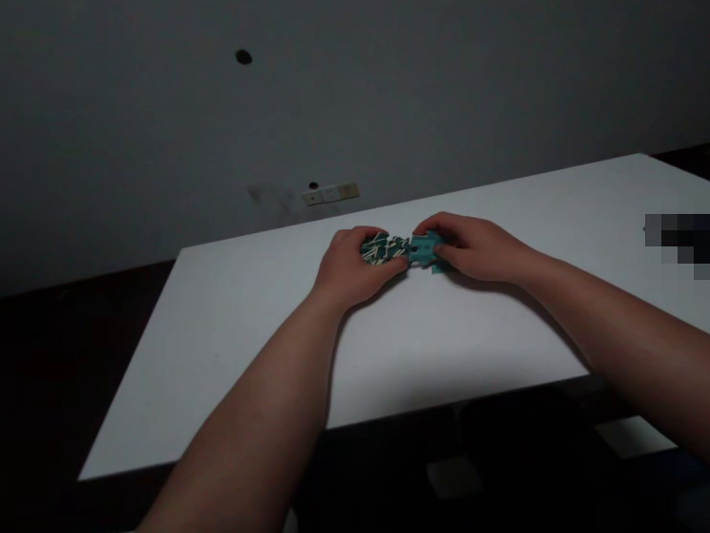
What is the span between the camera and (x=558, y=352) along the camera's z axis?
0.268 m

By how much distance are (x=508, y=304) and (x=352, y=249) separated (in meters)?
0.208

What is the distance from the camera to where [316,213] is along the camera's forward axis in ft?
4.496

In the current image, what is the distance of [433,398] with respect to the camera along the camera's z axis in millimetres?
272

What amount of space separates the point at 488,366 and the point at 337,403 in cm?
16.4

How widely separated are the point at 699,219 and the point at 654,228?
42 millimetres

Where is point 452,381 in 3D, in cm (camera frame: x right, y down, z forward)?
(10.0, 15.5, 27.7)

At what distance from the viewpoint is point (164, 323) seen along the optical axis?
44.5cm

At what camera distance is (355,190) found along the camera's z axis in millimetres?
1317

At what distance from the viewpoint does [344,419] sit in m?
0.281

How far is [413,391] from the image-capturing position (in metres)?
0.279

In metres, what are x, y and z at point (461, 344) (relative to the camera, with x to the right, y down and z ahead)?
(0.118, 0.113, 0.304)

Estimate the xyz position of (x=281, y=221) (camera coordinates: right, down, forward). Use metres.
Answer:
(-0.321, -0.259, 1.413)

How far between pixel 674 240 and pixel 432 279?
315 mm

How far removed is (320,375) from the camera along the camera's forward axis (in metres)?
0.287

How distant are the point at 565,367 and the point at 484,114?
4.537 feet

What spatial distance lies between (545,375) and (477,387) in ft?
0.227

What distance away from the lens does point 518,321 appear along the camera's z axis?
0.309 m
